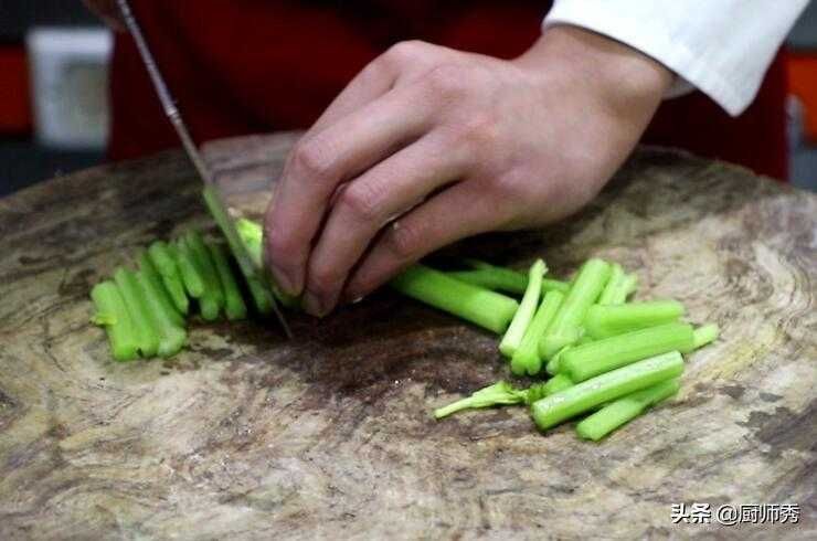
How wide should I open the fingers to get around the chopped celery piece at <605, 389> in inches?
=> 0.4 in.
What's your best estimate of how long the chopped celery piece at <605, 389> is in inches?
=> 2.6 in.
What's the range from the camera to the chopped celery piece at <605, 389> in inches?
=> 31.4 in.
